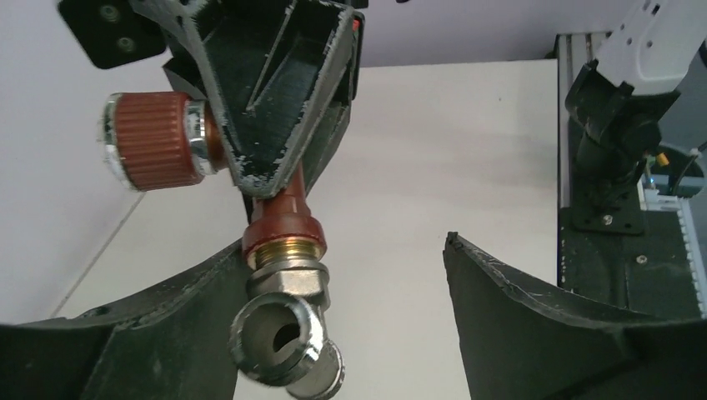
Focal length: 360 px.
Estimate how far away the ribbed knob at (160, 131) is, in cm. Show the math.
True size ≈ 3.6 cm
Opposite edges: (160, 92), (162, 187)
Size in the image = √((162 - 160)² + (187 - 92)²) = 95 px
Depth = focal length · true size / size in the image = 360 · 3.6 / 95 = 13.6 cm
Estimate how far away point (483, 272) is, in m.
0.103
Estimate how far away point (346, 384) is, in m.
0.393
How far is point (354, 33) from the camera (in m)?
0.151
